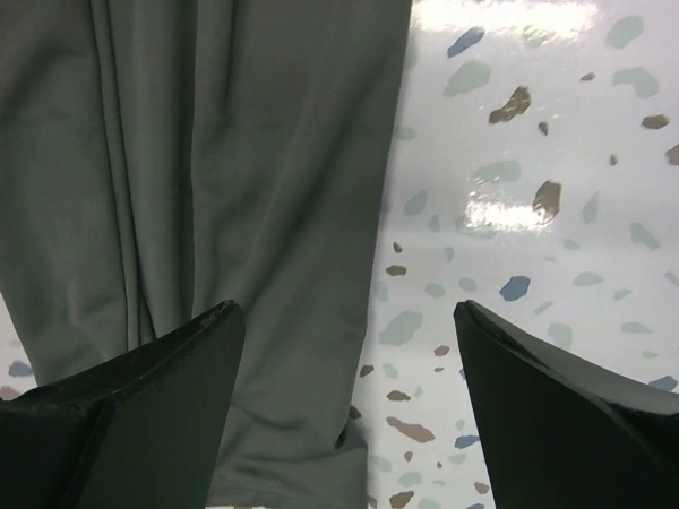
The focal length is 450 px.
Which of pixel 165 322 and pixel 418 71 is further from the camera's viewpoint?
pixel 165 322

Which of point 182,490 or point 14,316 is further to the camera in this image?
point 14,316

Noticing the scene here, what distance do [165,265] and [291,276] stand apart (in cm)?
6.6

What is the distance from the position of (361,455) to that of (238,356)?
15.7cm

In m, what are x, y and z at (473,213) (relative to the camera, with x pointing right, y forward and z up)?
(0.064, 0.209, 0.020)

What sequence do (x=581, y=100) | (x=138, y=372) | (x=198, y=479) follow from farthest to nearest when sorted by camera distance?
(x=581, y=100) > (x=198, y=479) > (x=138, y=372)

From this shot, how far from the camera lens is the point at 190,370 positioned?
0.102m

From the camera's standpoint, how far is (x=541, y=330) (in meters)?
0.228

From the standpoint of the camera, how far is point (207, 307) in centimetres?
24.3

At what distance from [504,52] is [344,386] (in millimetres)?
182

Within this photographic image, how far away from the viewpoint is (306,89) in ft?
0.649

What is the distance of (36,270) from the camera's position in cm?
25.3

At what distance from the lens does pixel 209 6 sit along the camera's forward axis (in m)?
0.190

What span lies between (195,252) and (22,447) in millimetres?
187

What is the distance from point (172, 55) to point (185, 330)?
144mm

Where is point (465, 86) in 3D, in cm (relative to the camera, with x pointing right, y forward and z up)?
(5.4, 18.9, 7.2)

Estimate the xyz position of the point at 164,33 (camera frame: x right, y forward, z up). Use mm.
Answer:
(-77, 196, 97)

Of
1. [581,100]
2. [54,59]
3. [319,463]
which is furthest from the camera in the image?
[319,463]

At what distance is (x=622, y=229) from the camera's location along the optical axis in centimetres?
20.2

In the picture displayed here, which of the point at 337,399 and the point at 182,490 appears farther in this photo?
the point at 337,399

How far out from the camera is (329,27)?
187 millimetres

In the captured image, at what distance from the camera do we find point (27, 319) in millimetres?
259

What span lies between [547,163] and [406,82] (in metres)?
0.072
